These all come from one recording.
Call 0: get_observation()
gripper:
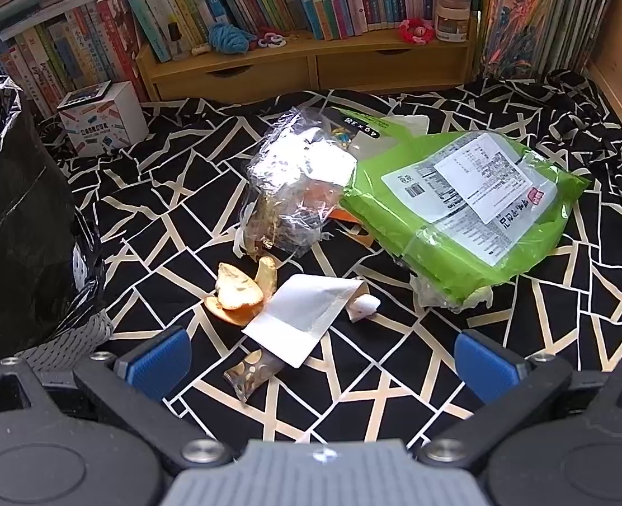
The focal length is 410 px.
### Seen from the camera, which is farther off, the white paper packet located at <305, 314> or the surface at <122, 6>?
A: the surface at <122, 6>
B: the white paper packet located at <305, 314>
A

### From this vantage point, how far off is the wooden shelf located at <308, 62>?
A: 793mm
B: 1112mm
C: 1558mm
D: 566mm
D

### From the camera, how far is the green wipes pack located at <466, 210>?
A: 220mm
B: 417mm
B

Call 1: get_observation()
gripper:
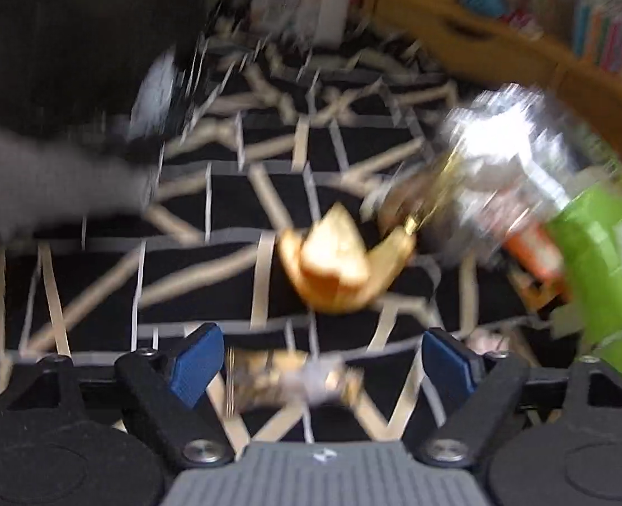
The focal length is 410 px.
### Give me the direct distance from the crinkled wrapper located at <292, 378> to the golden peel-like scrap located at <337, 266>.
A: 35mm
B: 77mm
B

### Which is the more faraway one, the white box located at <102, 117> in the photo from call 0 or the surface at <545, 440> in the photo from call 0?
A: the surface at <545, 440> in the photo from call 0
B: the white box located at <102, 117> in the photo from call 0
B

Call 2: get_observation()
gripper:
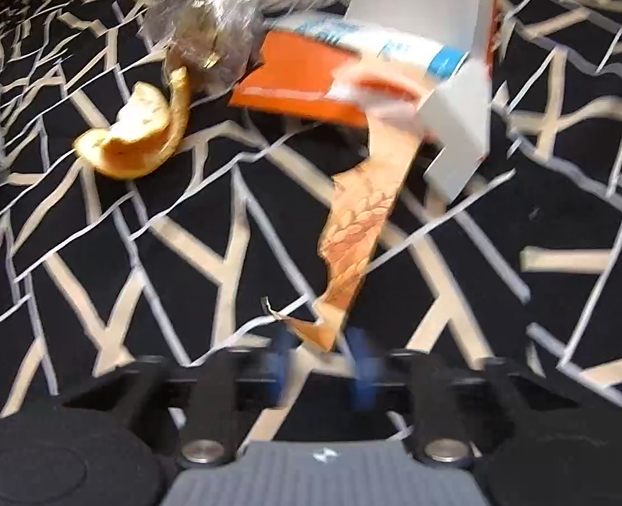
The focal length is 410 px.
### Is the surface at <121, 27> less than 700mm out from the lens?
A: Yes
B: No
A

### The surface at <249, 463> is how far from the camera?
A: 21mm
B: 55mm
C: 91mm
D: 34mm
B

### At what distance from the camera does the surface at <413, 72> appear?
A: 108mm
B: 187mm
B

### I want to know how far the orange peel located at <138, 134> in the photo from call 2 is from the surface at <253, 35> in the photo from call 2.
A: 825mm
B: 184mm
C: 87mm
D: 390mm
C

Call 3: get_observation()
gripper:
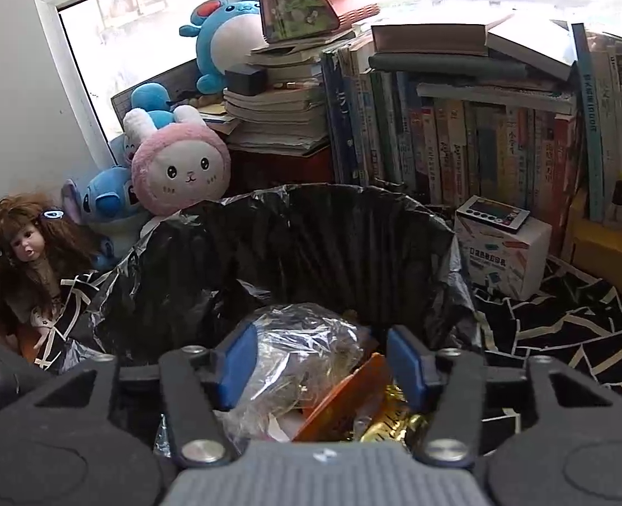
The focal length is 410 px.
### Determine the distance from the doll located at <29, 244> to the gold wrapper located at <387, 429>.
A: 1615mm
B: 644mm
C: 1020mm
B

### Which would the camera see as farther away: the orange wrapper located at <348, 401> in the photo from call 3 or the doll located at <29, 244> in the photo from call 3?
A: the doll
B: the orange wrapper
A

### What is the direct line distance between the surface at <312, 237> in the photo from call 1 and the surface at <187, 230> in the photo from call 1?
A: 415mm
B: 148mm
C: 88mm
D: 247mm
C

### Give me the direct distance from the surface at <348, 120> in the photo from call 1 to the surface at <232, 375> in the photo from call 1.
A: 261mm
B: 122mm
A

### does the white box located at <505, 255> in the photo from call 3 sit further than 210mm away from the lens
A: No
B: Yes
B

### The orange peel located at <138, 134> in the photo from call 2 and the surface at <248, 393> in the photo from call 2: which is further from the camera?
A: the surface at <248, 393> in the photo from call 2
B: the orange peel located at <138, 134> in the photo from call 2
B

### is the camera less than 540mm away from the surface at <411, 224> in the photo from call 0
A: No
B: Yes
B

